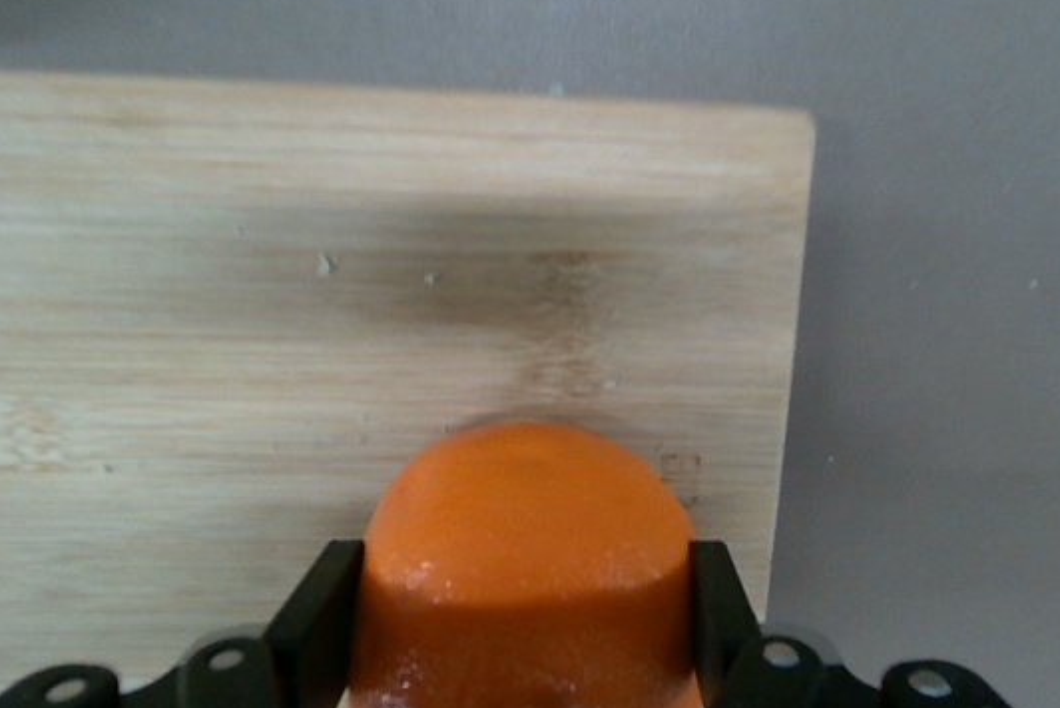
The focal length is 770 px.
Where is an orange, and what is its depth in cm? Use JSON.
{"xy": [525, 607], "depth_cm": 12.7}
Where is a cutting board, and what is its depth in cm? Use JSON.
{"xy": [220, 298], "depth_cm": 17.4}
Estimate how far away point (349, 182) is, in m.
0.172
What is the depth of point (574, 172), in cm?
17.6
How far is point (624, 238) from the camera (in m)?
0.180
